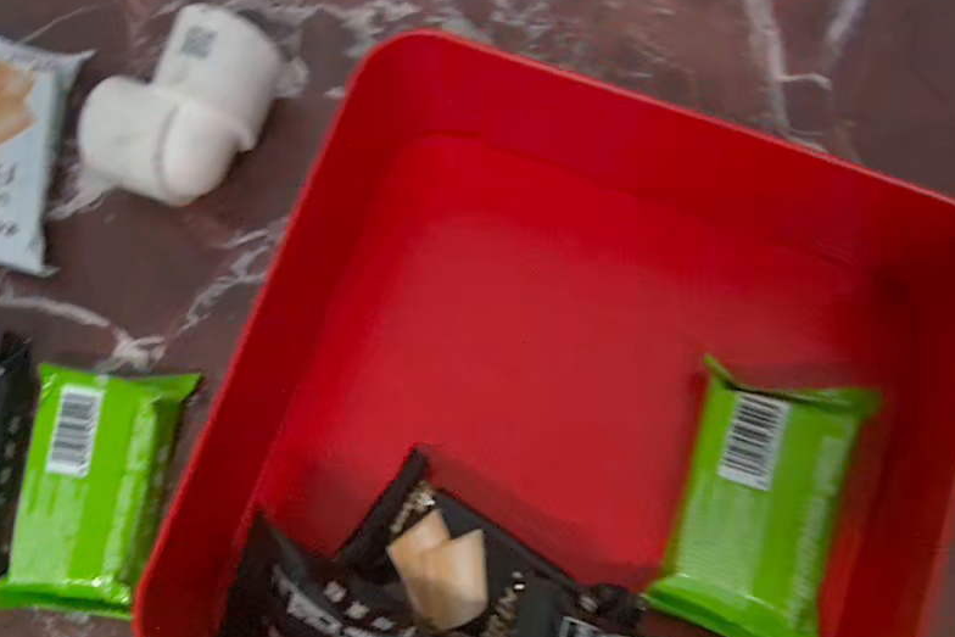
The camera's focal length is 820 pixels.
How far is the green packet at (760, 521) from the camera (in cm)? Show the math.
True span ≈ 4.5 cm
Edge pixels: (681, 505), (834, 537)
Span in pixels = √((834 − 681)² + (537 − 505)²) = 156 px
Distance from the camera = focal length × true span ÷ span in pixels = 820 × 4.5 ÷ 156 = 23.7 cm
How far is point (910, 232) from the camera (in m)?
0.232
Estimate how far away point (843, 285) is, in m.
0.268
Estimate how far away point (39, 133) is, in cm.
29.0
